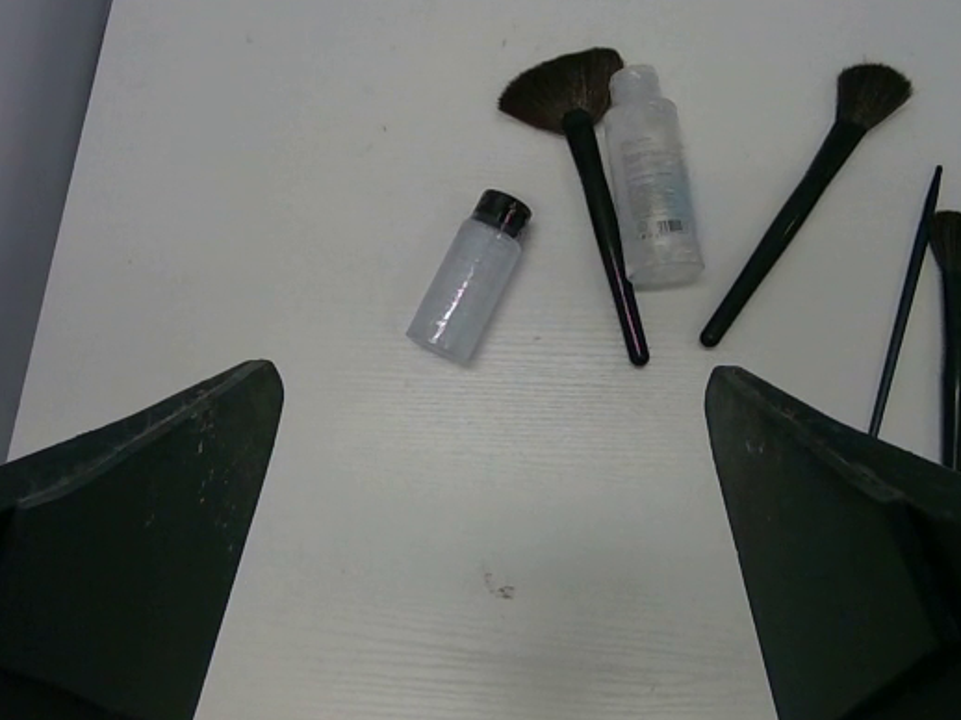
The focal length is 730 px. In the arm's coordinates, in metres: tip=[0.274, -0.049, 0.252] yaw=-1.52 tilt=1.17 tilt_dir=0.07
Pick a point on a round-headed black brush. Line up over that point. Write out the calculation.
Round-headed black brush: pixel (871, 90)
Where the gripper would land: (536, 458)
Gap right in the picture ~ 0.187 m
Gap up in the picture ~ 0.198 m
Picture right, in the arm's axes = (cos(yaw), sin(yaw)) = (cos(-1.52), sin(-1.52)) = (0.051, -0.999)
Picture up, in the arm's axes = (-sin(yaw), cos(yaw)) = (0.999, 0.051)
Move = gap right * picture right + gap up * picture up = 0.187 * (0.051, -0.999) + 0.198 * (0.999, 0.051) = (0.207, -0.177) m
Goal = tip + move = (0.274, -0.049) + (0.207, -0.177) = (0.481, -0.226) m
Length of the move = sqrt(0.207**2 + (-0.177)**2) = 0.272 m
Lined up to begin with (within 0.02 m)? 0.272 >= 0.02, so no
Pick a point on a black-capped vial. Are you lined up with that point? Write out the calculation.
Black-capped vial: pixel (459, 303)
Where the gripper would land: (536, 458)
Gap right in the picture ~ -0.038 m
Gap up in the picture ~ 0.075 m
Picture right, in the arm's axes = (cos(yaw), sin(yaw)) = (cos(-1.52), sin(-1.52)) = (0.051, -0.999)
Picture up, in the arm's axes = (-sin(yaw), cos(yaw)) = (0.999, 0.051)
Move = gap right * picture right + gap up * picture up = -0.038 * (0.051, -0.999) + 0.075 * (0.999, 0.051) = (0.073, 0.042) m
Goal = tip + move = (0.274, -0.049) + (0.073, 0.042) = (0.347, -0.007) m
Length of the move = sqrt(0.073**2 + 0.042**2) = 0.084 m
Lined up (within 0.02 m)? 0.084 >= 0.02, so no
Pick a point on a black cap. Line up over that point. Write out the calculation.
Black cap: pixel (499, 210)
Where the gripper would land: (536, 458)
Gap right in the picture ~ -0.018 m
Gap up in the picture ~ 0.124 m
Picture right, in the arm's axes = (cos(yaw), sin(yaw)) = (cos(-1.52), sin(-1.52)) = (0.051, -0.999)
Picture up, in the arm's axes = (-sin(yaw), cos(yaw)) = (0.999, 0.051)
Move = gap right * picture right + gap up * picture up = -0.018 * (0.051, -0.999) + 0.124 * (0.999, 0.051) = (0.123, 0.024) m
Goal = tip + move = (0.274, -0.049) + (0.123, 0.024) = (0.397, -0.025) m
Length of the move = sqrt(0.123**2 + 0.024**2) = 0.125 m
Lined up to begin with (within 0.02 m)? 0.125 >= 0.02, so no
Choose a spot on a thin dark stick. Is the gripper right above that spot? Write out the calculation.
Thin dark stick: pixel (932, 192)
Where the gripper would land: (536, 458)
Gap right in the picture ~ 0.217 m
Gap up in the picture ~ 0.140 m
Picture right, in the arm's axes = (cos(yaw), sin(yaw)) = (cos(-1.52), sin(-1.52)) = (0.051, -0.999)
Picture up, in the arm's axes = (-sin(yaw), cos(yaw)) = (0.999, 0.051)
Move = gap right * picture right + gap up * picture up = 0.217 * (0.051, -0.999) + 0.140 * (0.999, 0.051) = (0.151, -0.210) m
Goal = tip + move = (0.274, -0.049) + (0.151, -0.210) = (0.425, -0.259) m
Length of the move = sqrt(0.151**2 + (-0.210)**2) = 0.259 m
Lined up (within 0.02 m)? 0.259 >= 0.02, so no
